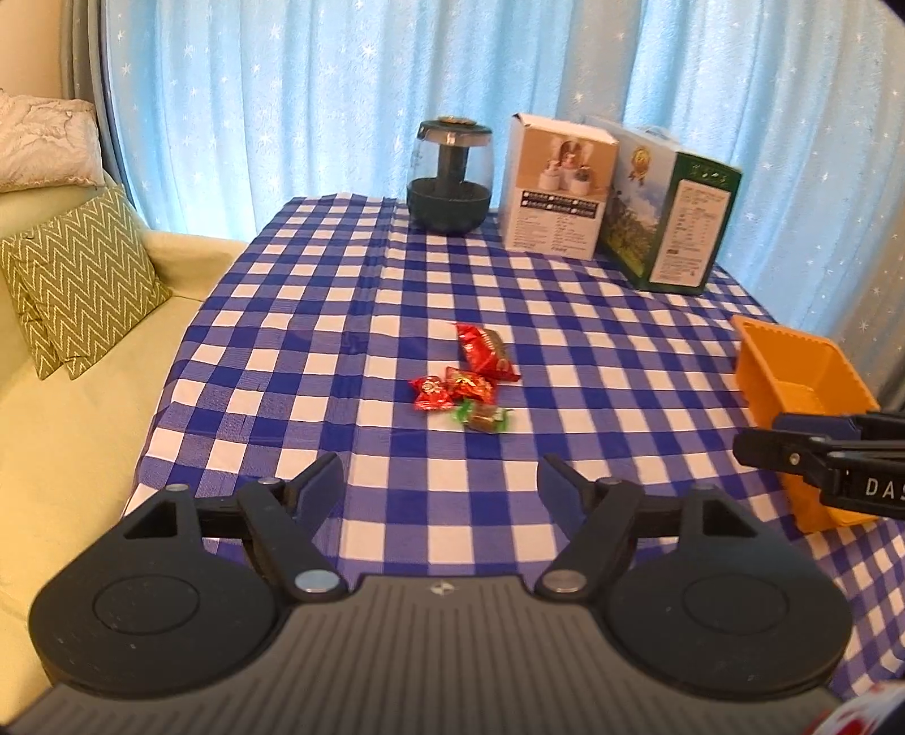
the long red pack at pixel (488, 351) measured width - 1.5 in.
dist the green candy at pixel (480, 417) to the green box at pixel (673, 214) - 14.8 in.
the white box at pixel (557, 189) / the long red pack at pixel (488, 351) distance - 11.9 in.
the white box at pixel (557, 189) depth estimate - 20.7 in.
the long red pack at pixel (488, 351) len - 2.3 in.
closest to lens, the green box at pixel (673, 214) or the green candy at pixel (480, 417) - The green candy.
